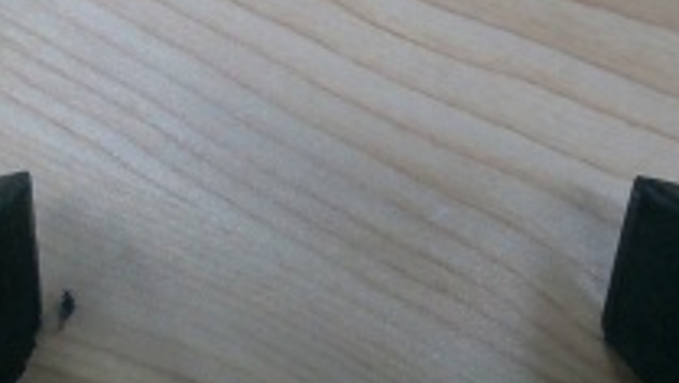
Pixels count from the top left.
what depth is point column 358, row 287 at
Looks like 11.0cm.

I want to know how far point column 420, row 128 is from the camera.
Roughly 12.3cm.

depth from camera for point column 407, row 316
11.0cm or so.

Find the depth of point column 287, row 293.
It's 10.9cm away.

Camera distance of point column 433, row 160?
Estimated at 12.0cm.

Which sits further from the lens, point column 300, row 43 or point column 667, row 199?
I'd go with point column 300, row 43.

